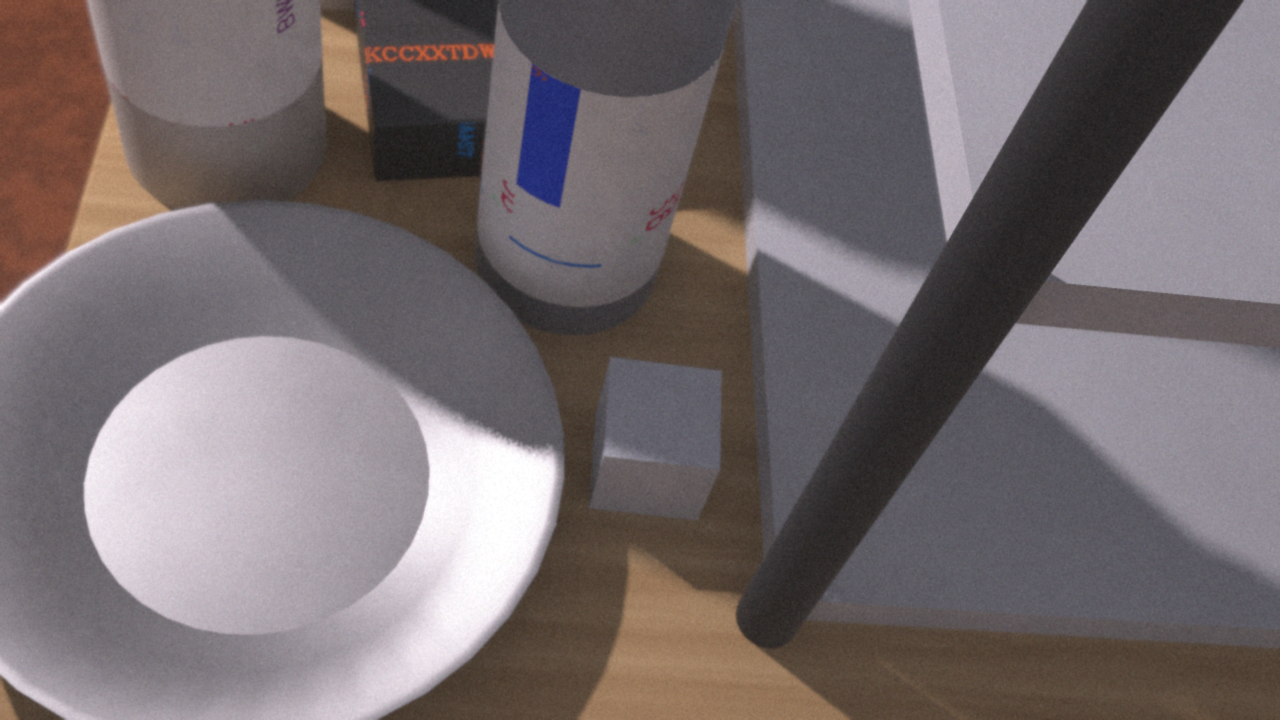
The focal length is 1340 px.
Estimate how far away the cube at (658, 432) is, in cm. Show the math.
Real span ≈ 4.1 cm
Opposite edges: (649, 514), (666, 364)
Apparent span = √((666 - 649)² + (514 - 364)²) = 151 px
Depth = focal length × real span / apparent span = 1340 × 4.1 / 151 = 36.4 cm
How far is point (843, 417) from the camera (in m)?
0.380
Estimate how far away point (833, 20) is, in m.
0.468
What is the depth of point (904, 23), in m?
0.473
